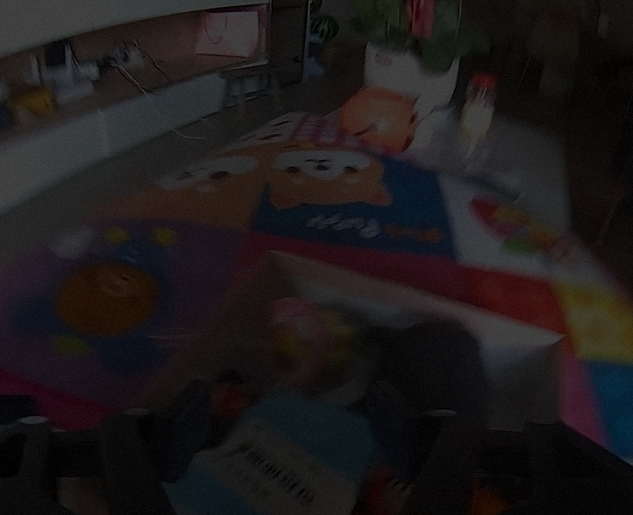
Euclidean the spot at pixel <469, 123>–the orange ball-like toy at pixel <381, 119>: 41.5 cm
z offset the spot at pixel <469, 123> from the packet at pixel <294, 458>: 94.1 cm
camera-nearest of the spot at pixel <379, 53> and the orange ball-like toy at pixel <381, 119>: the orange ball-like toy at pixel <381, 119>
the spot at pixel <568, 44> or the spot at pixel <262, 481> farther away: the spot at pixel <568, 44>
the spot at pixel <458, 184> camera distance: 55.4 cm
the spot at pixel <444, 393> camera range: 22.7 cm
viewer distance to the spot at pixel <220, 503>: 17.5 cm
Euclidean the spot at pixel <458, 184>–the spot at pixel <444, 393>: 37.9 cm
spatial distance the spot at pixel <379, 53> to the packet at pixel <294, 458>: 113.9 cm
